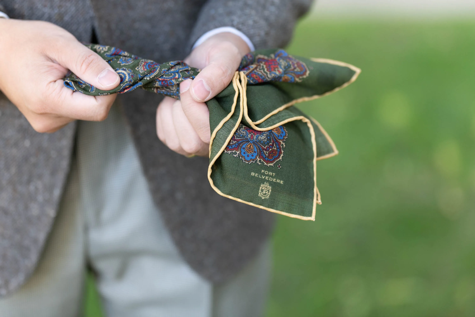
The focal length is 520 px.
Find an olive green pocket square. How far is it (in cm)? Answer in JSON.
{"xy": [252, 123], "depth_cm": 44.9}
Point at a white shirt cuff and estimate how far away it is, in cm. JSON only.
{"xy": [223, 31], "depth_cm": 54.9}
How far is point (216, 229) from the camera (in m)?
0.629
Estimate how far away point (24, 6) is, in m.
0.490
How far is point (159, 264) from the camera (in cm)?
62.6
